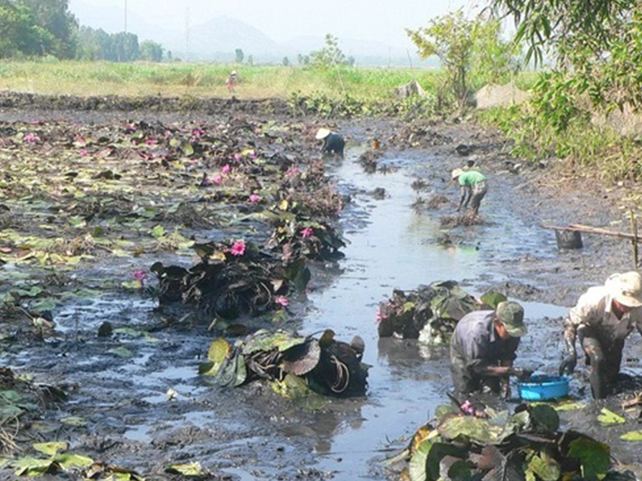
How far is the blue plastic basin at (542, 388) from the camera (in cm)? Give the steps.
Edge pixels: (516, 386), (569, 387)
True size ≈ 39.6 cm
Size in pixels = sqrt((569 - 516)^2 + (387 - 386)^2) = 53 px
Focal length ≈ 1070 px
Distance from the camera = focal length * true size / size in pixels = 1070 * 39.6 / 53 = 799.5 cm
